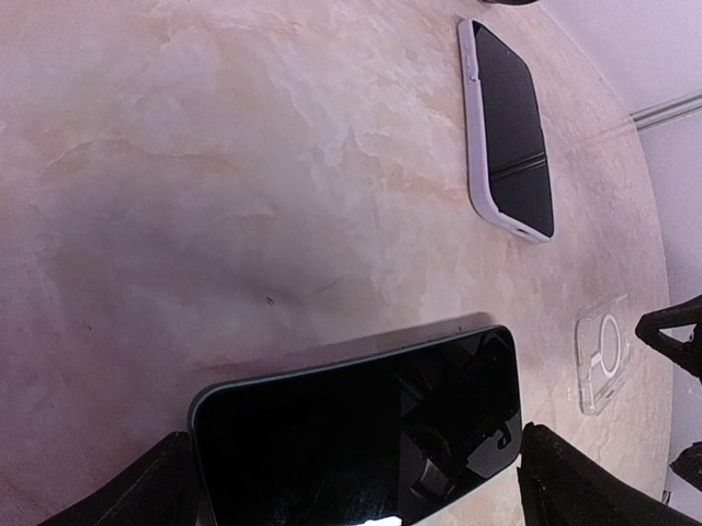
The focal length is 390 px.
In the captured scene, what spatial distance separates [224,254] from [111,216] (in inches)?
1.45

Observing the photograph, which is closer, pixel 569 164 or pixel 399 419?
pixel 399 419

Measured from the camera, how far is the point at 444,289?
0.549ft

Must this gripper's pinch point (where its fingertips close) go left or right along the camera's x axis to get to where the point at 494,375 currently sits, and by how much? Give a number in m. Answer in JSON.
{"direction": "right", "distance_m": 0.063}

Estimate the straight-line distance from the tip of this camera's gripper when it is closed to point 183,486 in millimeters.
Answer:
48

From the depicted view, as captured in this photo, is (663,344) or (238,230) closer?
(238,230)

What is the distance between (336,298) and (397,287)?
29mm

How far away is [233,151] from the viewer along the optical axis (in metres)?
0.12

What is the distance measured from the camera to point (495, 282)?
19.0cm

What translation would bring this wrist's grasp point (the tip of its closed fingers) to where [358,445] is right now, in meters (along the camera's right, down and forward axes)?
(0.001, 0.010, 0.026)

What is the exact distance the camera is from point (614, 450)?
0.27 metres

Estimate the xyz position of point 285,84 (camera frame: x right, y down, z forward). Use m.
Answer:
(-0.026, -0.069, 0.138)

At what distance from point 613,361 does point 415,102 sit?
28.1 cm

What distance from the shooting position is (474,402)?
15.3cm

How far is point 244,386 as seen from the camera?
10.4 cm

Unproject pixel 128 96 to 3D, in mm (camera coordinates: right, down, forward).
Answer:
(-72, -54, 103)

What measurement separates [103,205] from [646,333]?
0.27 m

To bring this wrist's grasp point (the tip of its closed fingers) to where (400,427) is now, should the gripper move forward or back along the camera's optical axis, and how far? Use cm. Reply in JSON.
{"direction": "forward", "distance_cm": 3.7}

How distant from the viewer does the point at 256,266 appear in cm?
12.0

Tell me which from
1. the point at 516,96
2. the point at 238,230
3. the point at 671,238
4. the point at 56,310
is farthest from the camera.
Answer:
the point at 671,238

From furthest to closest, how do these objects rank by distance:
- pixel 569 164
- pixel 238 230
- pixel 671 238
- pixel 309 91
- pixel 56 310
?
1. pixel 671 238
2. pixel 569 164
3. pixel 309 91
4. pixel 238 230
5. pixel 56 310

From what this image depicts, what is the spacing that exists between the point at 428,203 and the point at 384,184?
0.99 inches

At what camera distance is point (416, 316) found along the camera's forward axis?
15.5 centimetres

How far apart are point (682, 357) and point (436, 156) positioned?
0.648ft

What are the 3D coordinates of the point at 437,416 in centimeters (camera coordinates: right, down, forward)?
(3.3, 6.0, 14.1)

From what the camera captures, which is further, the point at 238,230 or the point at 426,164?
the point at 426,164

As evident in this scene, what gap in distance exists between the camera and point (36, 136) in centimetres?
8.4
